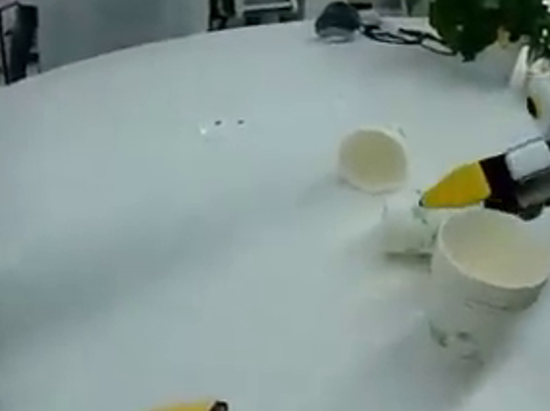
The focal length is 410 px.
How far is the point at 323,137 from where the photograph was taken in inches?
21.31

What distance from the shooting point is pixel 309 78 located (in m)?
0.740

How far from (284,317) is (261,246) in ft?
0.277

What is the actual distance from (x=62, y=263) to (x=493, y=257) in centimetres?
37.7

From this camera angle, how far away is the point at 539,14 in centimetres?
61.6

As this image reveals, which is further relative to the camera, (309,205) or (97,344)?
(309,205)

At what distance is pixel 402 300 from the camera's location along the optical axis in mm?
314

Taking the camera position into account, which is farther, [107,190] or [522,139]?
[522,139]

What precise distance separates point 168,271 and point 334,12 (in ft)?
2.777

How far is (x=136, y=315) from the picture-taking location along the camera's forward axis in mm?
315

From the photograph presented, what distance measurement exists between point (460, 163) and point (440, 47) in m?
0.661

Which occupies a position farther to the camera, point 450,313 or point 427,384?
point 427,384

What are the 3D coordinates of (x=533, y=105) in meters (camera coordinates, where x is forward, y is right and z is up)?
(0.297, 0.221, 0.092)

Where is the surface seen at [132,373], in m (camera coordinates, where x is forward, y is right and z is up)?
(0.272, -0.114, -0.118)

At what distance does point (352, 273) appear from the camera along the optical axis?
0.342 meters

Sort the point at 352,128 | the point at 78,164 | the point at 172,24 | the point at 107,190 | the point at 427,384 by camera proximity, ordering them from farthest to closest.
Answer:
the point at 172,24 > the point at 352,128 > the point at 78,164 > the point at 107,190 > the point at 427,384

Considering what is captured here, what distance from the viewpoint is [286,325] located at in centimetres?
30.3

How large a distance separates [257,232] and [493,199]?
0.715ft

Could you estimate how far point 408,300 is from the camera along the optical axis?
1.028 ft

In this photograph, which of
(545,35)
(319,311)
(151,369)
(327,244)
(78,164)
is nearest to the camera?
(151,369)

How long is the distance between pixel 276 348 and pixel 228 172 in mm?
243

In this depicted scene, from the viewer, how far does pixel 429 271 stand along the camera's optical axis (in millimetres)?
337

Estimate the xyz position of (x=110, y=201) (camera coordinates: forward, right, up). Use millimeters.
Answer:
(440, -190, 5)
